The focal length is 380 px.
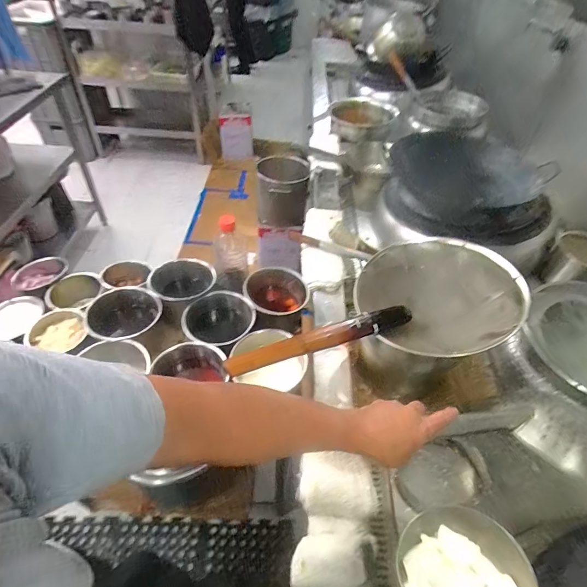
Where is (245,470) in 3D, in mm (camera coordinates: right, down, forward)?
(-151, 558, 1189)

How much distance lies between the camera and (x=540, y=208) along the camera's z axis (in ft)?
3.37

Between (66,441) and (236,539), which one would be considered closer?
(66,441)

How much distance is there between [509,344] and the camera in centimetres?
82.5

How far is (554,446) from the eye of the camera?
1.710ft

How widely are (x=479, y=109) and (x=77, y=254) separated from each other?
2216mm

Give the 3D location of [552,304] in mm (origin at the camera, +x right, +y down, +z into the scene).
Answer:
(575, 25, 840)

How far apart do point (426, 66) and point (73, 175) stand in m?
1.86

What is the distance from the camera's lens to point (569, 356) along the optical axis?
0.79 metres

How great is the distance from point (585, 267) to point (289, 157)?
113.0cm

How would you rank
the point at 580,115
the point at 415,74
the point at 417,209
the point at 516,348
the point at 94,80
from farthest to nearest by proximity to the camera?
the point at 94,80 → the point at 415,74 → the point at 580,115 → the point at 417,209 → the point at 516,348

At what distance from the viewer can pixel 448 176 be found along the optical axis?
1134mm

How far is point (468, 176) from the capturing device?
1116 millimetres

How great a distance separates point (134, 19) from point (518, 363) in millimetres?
2664

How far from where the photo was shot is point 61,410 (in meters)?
0.25

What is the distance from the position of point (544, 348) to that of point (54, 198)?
2.13 m

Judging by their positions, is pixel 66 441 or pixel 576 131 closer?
pixel 66 441

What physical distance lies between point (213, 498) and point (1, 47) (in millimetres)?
2318

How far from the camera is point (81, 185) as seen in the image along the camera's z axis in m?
2.10

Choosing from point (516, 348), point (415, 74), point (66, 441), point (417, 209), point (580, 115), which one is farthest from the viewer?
point (415, 74)

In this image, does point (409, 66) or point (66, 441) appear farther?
point (409, 66)

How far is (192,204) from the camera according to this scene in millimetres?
2260

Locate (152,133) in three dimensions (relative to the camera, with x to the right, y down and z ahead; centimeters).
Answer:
(-97.0, -110.2, 260.3)
